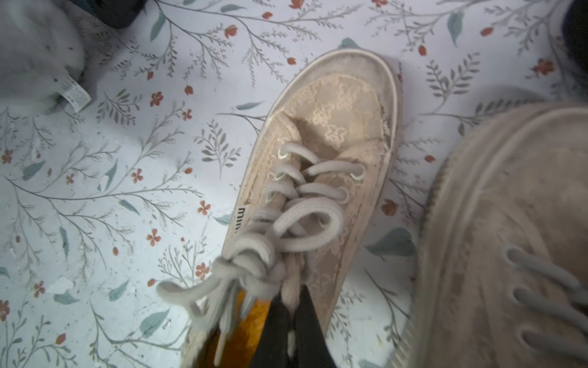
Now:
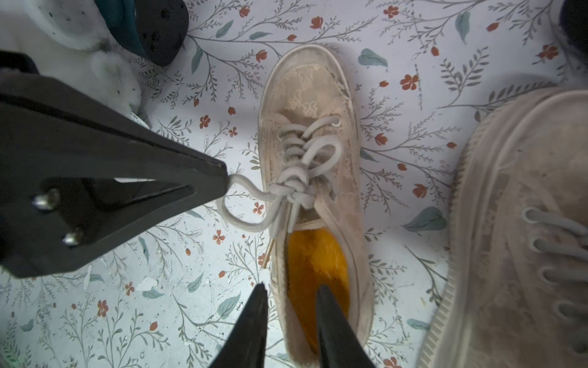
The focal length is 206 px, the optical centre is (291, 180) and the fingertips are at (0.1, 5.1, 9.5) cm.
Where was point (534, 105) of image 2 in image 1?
[528, 121]
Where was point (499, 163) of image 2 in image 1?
[481, 186]
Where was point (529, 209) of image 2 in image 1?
[512, 248]
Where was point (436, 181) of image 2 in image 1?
[409, 198]
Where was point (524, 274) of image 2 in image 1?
[499, 332]
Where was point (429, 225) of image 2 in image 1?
[395, 249]
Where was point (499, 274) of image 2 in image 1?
[468, 328]
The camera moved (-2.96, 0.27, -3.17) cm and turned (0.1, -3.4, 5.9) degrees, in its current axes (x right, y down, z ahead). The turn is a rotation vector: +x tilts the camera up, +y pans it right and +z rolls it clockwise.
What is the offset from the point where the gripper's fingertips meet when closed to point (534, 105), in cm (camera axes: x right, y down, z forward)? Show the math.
In image 1: (528, 121)
Lens distortion: small
Corrected for the turn = (528, 121) rotated by (-0.1, 3.4, -5.9) degrees = (550, 91)
Shift in x = 550 - 534 = 16 px
Pixels from centre = 550 - 291 = 259 px
Depth = (focal length * move right - pixels from centre * move ahead) / shift = (206 * (-2.96) - 259 * (-3.17)) / 16 = (-609.76 - (-821.03)) / 16 = 211.27 / 16 = 13.2 cm
Right of the camera ≈ 15.7 cm
Down from the camera ≈ -4.4 cm
Offset = (right, down, depth) - fingertips = (15.7, -4.4, 13.2) - (0.1, 5.1, 9.5) = (15.6, -9.5, 3.7) cm
Would the fingertips close on that exact spot? no
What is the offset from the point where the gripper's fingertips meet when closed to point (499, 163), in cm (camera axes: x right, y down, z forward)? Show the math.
In image 1: (481, 186)
Lens distortion: small
Corrected for the turn = (481, 186) rotated by (-0.1, 3.4, -5.9) degrees = (505, 165)
Shift in x = 505 - 499 = 6 px, too small to triangulate
Depth by eye ≈ 13.6 cm
Right of the camera = (x - centre x) * depth / focal length = (499 - 291) * 13.6 / 206 = 13.7 cm
Down from the camera = (y - centre y) * depth / focal length = (163 - 180) * 13.6 / 206 = -1.1 cm
Offset = (right, down, depth) - fingertips = (13.7, -1.1, 13.6) - (0.1, 5.1, 9.5) = (13.6, -6.2, 4.1) cm
Would the fingertips close on that exact spot? no
